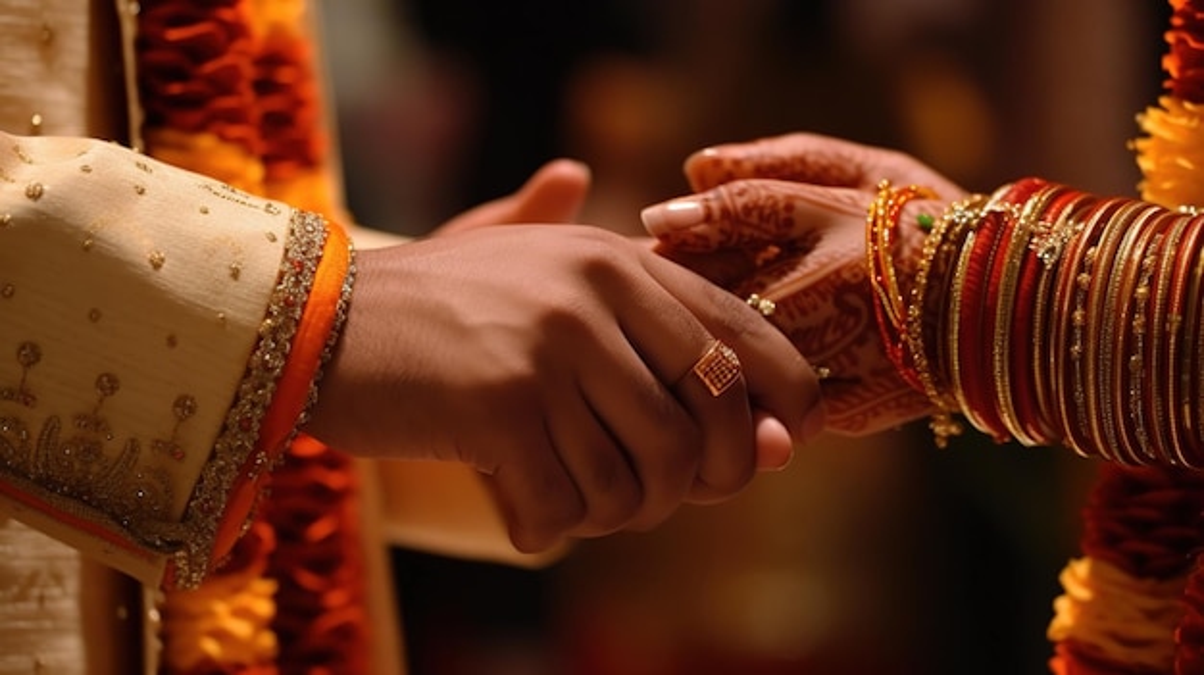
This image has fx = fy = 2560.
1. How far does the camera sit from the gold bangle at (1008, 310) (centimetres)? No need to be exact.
About 73 cm from the camera.
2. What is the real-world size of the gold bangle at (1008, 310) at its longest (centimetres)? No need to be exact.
I'd say 7 cm.
